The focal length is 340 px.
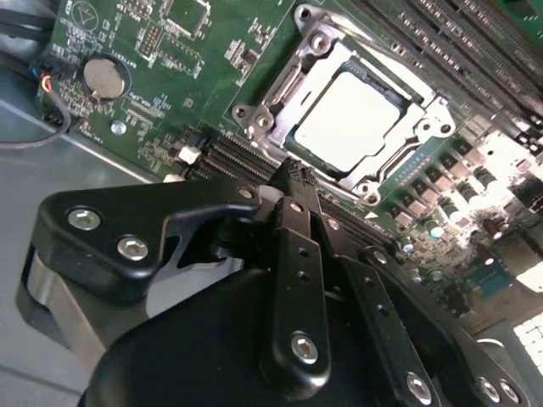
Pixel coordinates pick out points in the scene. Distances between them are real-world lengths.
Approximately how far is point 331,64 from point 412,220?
0.11 meters

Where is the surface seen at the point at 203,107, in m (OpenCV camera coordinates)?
(-0.035, -0.050, 0.178)

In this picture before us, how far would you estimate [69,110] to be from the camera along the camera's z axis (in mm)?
183

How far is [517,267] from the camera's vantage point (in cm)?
20.0

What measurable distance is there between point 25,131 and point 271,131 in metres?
0.13

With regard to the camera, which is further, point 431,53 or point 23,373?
point 431,53

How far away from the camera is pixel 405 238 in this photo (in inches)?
8.60

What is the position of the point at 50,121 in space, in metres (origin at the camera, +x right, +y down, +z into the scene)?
(-0.118, -0.043, 0.179)

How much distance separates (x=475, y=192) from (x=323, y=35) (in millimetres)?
126

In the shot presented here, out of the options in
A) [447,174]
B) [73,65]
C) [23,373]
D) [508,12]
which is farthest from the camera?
[447,174]

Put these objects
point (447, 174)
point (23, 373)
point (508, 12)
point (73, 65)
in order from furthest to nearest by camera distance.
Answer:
point (447, 174) → point (73, 65) → point (508, 12) → point (23, 373)

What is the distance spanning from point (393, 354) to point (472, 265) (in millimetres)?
198

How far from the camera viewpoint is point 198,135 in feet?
0.56

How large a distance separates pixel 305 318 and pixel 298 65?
0.13m

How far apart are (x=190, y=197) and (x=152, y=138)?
11.0 centimetres

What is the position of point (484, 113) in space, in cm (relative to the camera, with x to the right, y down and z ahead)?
(10.8, -4.5, 16.9)

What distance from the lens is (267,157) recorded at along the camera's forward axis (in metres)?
0.19

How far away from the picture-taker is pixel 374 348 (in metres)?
0.07

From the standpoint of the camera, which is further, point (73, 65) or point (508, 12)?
point (73, 65)

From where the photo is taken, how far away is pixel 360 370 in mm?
71

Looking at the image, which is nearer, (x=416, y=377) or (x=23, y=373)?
(x=416, y=377)

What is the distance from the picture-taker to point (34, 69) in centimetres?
15.4

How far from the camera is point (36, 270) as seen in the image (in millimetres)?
71
